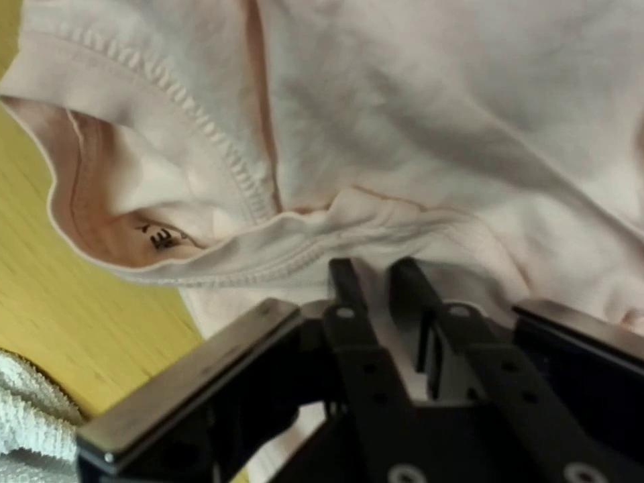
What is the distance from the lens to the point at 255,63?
0.136 meters

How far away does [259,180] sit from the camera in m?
0.150

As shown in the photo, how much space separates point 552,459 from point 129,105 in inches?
5.06

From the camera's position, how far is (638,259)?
0.154 m

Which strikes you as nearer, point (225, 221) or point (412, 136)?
point (412, 136)

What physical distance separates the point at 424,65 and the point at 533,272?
0.075m

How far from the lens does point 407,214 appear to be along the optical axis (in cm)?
15.5

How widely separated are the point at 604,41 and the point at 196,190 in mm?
118

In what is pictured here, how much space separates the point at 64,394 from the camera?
27.6 centimetres

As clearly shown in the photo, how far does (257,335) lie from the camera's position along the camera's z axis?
0.380 feet

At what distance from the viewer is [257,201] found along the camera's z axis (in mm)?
154

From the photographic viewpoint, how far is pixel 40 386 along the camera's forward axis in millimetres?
262

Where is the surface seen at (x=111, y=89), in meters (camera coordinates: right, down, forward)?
(-0.058, -0.042, 0.133)

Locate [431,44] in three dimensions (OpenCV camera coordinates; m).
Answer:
(0.028, -0.051, 0.130)

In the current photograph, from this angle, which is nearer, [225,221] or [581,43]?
[581,43]

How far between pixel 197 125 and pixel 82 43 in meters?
0.036

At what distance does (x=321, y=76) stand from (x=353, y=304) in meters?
0.063

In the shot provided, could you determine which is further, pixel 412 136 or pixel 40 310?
pixel 40 310

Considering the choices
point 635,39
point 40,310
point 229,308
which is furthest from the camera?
point 40,310

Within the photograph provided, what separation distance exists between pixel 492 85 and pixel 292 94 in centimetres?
5.3

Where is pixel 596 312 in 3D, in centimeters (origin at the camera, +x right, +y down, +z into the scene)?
(8.8, 2.3, 16.4)

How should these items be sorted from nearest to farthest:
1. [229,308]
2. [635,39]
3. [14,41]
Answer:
[635,39] → [14,41] → [229,308]

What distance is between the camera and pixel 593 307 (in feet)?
0.534
